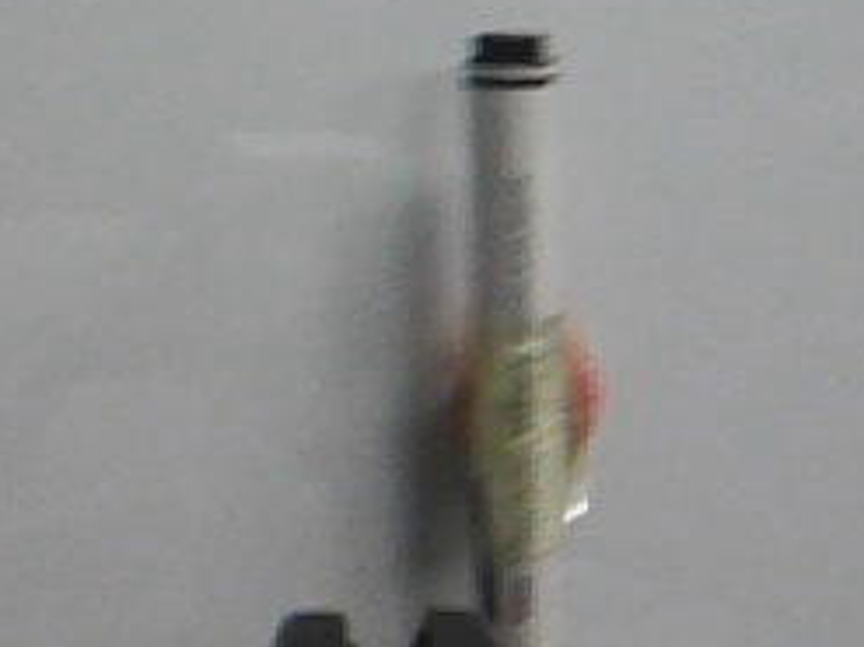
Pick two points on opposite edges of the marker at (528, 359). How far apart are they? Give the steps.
Actual size ≈ 1.7 cm
Opposite edges: (474, 362), (565, 357)
Size in pixels = sqrt((565 - 474)^2 + (362 - 357)^2) = 91 px
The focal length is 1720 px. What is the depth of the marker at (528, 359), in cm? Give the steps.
Distance from the camera = focal length * actual size / size in pixels = 1720 * 1.7 / 91 = 32.1 cm
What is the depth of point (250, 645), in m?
0.30
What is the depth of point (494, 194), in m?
0.31
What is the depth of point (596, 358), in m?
0.32
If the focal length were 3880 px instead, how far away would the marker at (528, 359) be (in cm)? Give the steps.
Distance from the camera = focal length * actual size / size in pixels = 3880 * 1.7 / 91 = 72.5 cm
